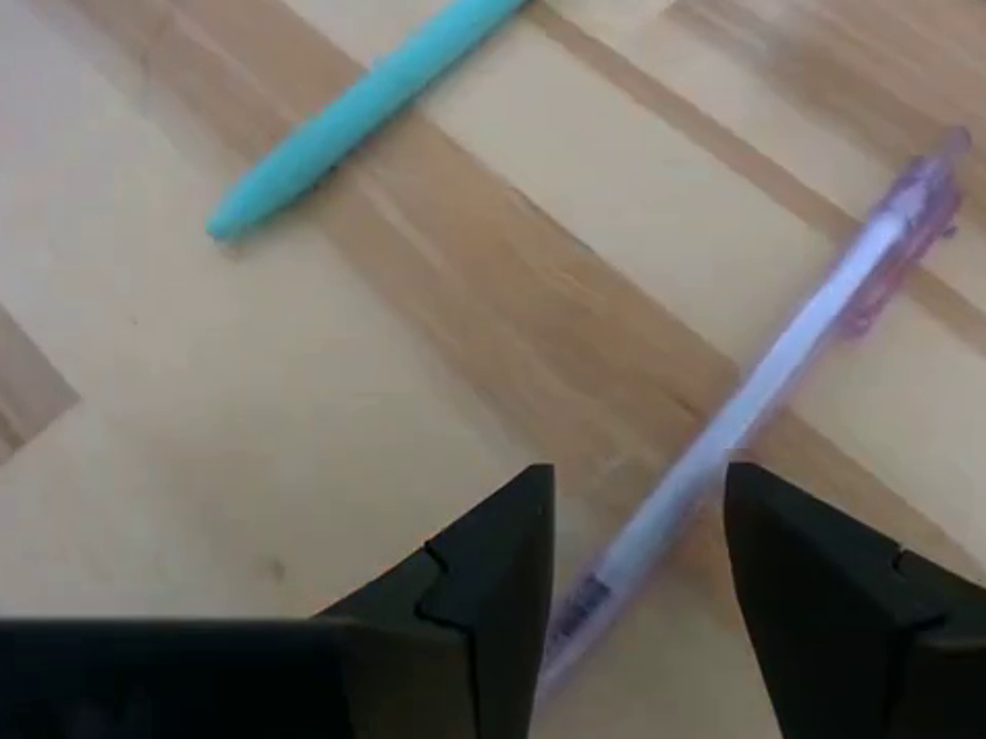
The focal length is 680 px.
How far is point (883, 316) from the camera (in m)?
0.12
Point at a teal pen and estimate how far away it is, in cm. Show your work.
Position in the image: (362, 113)
Opposite edges: (344, 89), (379, 130)
Size in pixels = sqrt((379 - 344)**2 + (130 - 89)**2) = 54 px
True size ~ 1.0 cm
Distance = focal length * true size / size in pixels = 680 * 1.0 / 54 = 12.6 cm
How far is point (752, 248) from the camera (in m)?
0.13
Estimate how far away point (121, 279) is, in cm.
12.6
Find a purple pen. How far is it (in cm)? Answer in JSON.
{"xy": [829, 312], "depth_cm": 12.3}
